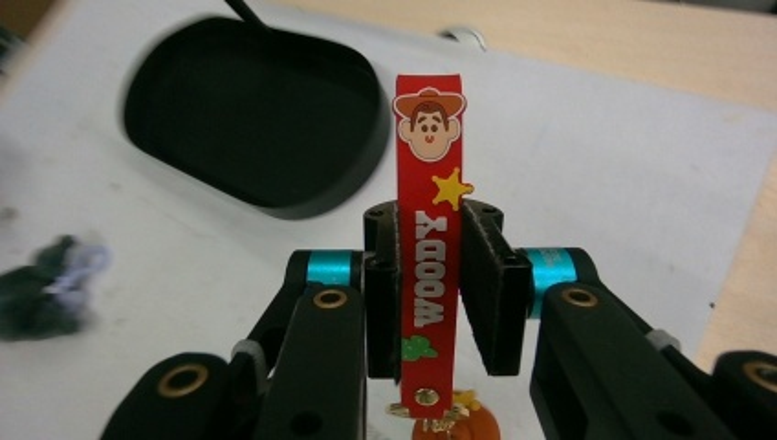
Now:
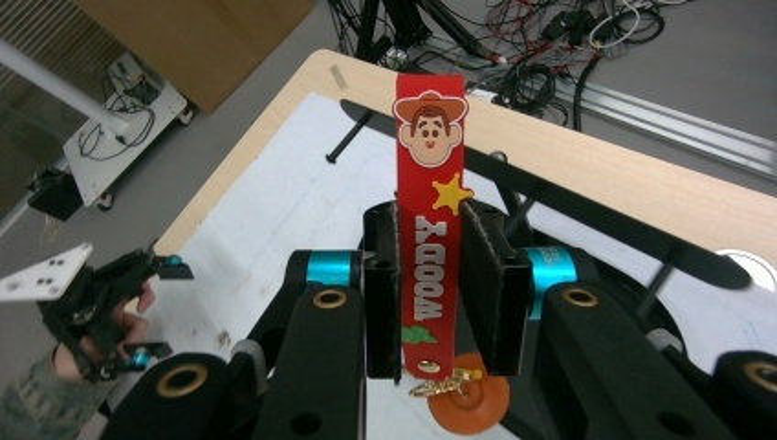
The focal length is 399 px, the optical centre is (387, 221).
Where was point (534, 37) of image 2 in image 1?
out of view
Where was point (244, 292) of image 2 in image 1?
[32, 168]
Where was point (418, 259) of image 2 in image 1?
moved
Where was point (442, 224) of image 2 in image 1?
moved
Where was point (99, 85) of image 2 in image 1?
out of view
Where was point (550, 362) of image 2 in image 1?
on the gripper
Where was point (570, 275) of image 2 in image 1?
on the gripper
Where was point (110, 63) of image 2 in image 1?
out of view
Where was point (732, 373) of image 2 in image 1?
on the gripper
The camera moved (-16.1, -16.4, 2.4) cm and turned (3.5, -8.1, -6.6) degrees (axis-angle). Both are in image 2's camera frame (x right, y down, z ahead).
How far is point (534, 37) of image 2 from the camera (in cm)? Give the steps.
Same point in image 1: out of view, so can't triangulate
Depth ≈ 128.0 cm
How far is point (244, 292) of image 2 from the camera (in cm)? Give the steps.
Same point in image 1: (32, 168)
Lens distortion: small
Corrected for the turn = (32, 168) rotated by (-3.5, 8.1, 6.6) degrees = (130, 164)
Parallax in y = 164 − 292 = -128 px
Pixels from centre = 164 − 221 = -57 px
Depth = (focal length × move down − pixels from centre × move ahead) ÷ parallax = (399 × (-16.4) − (-57) × 2.4) ÷ (-128) = (-6543.6 − (-136.8)) ÷ (-128) = -6406.8 ÷ (-128) = 50.1 cm
